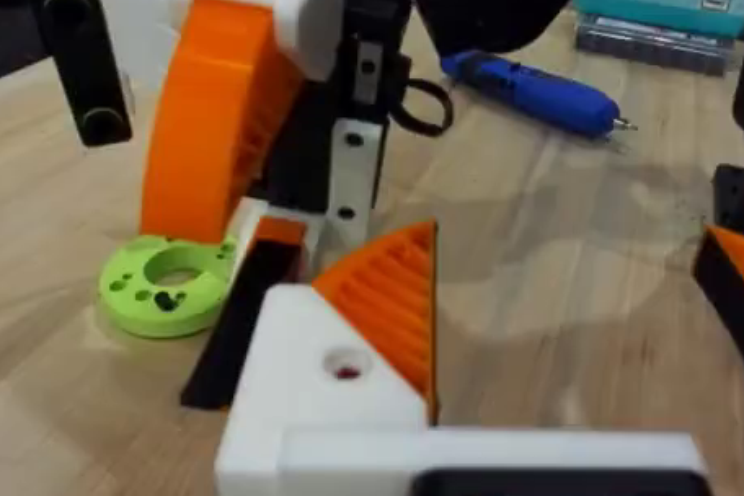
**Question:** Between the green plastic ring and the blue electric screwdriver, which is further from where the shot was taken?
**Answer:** the blue electric screwdriver

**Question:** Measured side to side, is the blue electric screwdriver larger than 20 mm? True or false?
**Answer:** true

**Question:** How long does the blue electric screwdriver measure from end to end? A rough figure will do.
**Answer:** 214 mm

